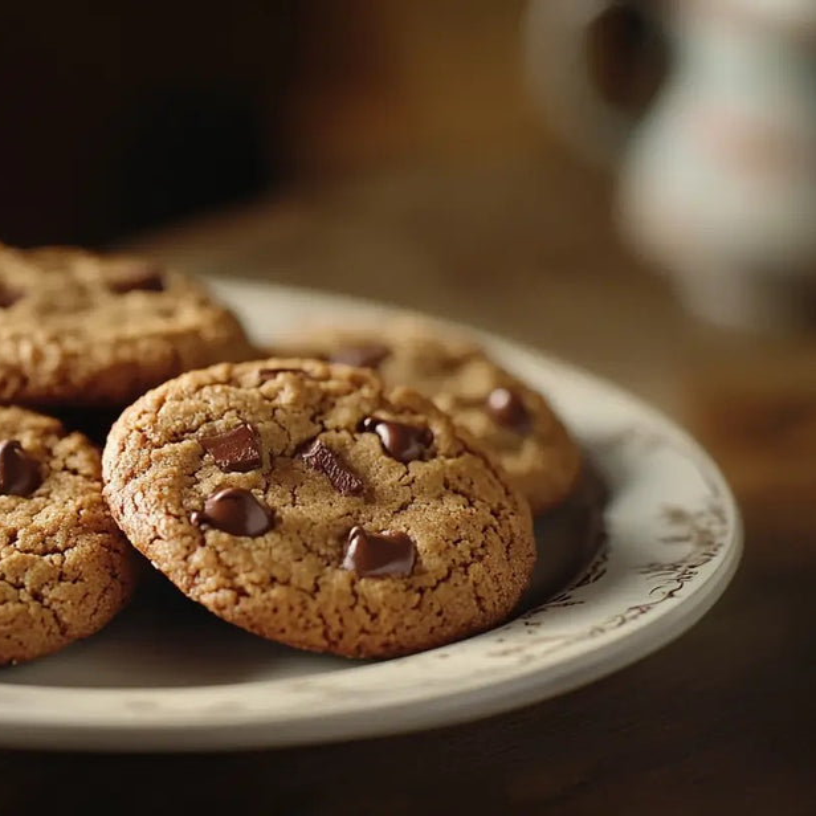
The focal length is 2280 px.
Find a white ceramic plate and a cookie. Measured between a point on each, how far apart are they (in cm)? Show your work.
White ceramic plate: at (106, 689), depth ≈ 38.0 cm
Cookie: at (318, 508), depth ≈ 39.5 cm
Gap across the image ≈ 4.7 cm
Depth gap = 39.5 - 38.0 = 1.5 cm
Total distance = sqrt(gap across the image^2 + depth gap^2) = sqrt(4.7^2 + 1.5^2) = 4.9 cm
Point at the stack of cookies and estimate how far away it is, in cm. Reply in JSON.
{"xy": [111, 469], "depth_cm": 39.7}
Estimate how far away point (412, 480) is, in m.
0.41
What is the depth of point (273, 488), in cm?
39.6
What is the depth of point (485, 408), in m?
0.47
